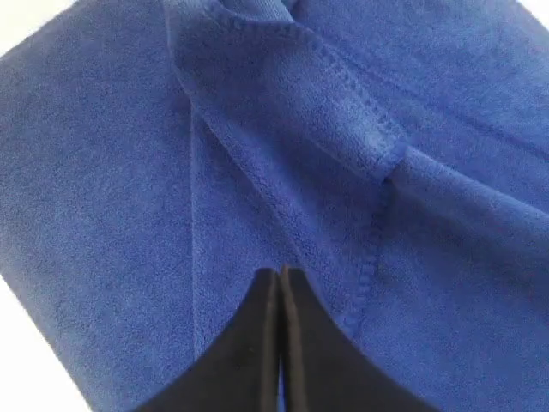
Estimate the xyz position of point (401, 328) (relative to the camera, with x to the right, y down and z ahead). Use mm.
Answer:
(57, 63, 189)

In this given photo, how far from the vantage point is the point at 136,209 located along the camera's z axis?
21.3 centimetres

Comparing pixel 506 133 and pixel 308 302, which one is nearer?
pixel 308 302

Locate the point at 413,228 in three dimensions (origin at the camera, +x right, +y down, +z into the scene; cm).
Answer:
(6.4, 1.9, 19.5)

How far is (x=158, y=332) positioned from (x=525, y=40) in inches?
8.95

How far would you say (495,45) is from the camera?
209 mm

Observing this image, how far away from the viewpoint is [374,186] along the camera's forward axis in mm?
197

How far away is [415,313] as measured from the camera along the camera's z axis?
189 mm

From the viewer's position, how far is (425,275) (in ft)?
0.63

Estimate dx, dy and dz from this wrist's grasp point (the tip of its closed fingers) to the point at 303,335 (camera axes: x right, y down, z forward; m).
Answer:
(0.004, -0.003, -0.038)

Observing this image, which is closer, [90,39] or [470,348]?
[470,348]

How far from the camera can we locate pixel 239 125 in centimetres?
20.8

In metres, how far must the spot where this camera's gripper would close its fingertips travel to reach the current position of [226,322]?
0.09

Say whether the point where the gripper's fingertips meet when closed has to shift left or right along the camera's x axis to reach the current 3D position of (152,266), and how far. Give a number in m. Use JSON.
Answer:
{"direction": "left", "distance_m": 0.061}

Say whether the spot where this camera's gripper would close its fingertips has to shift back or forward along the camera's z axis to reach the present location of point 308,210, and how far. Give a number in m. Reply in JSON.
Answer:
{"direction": "forward", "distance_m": 0.081}

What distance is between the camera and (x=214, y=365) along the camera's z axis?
2.83 inches

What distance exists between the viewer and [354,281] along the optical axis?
194 millimetres

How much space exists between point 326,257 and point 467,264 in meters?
0.06

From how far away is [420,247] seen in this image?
194 millimetres

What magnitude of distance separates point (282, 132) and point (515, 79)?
0.376ft

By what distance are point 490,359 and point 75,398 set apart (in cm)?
19.4

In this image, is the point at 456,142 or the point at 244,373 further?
the point at 456,142

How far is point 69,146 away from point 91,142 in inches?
0.46

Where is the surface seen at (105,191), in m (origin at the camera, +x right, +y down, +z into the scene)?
(-0.086, 0.002, 0.216)

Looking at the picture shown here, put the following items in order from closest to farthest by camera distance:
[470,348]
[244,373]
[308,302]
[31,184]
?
[244,373] < [308,302] < [470,348] < [31,184]

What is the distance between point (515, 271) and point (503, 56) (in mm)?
103

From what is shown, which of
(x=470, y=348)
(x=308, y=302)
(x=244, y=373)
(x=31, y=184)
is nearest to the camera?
(x=244, y=373)
